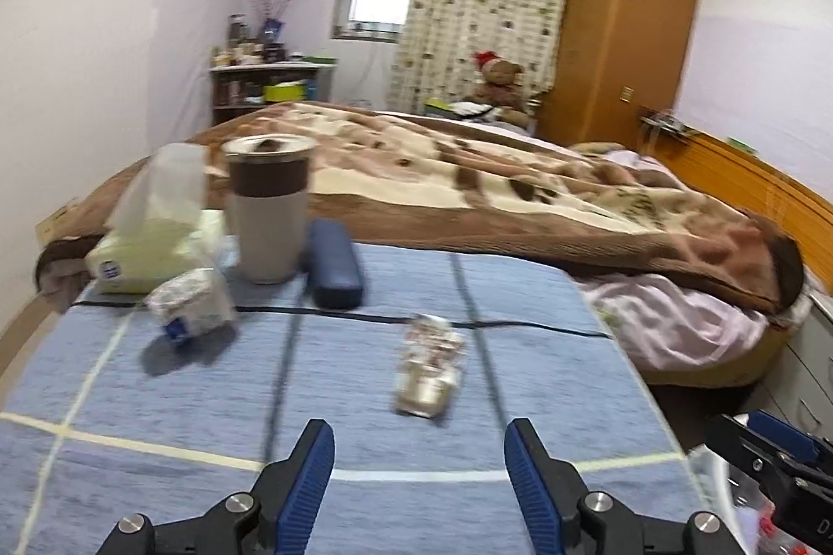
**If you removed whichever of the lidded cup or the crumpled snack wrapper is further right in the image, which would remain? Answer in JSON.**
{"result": "the lidded cup"}

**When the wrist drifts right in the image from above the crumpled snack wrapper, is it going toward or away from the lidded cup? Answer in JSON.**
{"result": "away from"}

